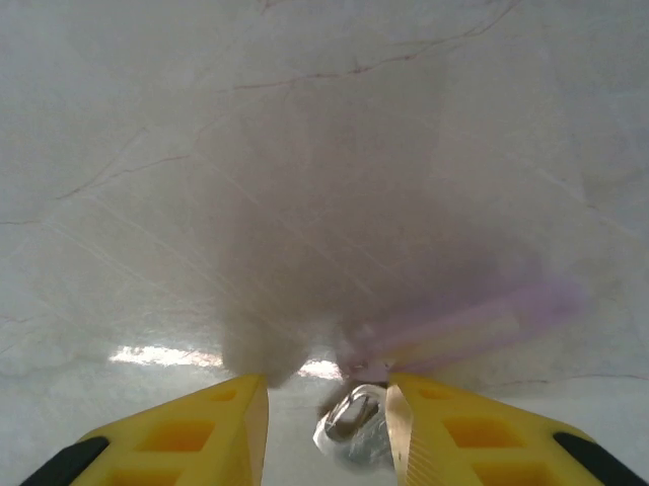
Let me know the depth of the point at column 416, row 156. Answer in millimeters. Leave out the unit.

75

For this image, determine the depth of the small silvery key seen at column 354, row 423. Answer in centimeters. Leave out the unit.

9.9

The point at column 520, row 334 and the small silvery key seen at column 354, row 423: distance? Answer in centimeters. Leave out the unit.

4.5

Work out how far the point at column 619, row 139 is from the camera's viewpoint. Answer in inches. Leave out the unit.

2.8

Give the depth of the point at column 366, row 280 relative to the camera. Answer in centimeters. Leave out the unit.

8.5

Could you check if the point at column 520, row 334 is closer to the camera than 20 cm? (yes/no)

Yes.

